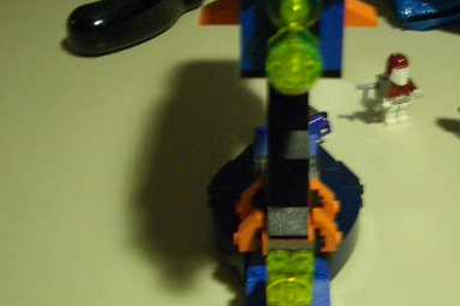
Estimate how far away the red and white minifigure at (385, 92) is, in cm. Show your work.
Opposite edges: (386, 61), (408, 116)
Real size ≈ 3.5 cm
Size in the image = √((408 − 386)² + (116 − 61)²) = 59 px
Focal length ≈ 780 px
Distance = focal length × real size / size in the image = 780 × 3.5 / 59 = 46.3 cm
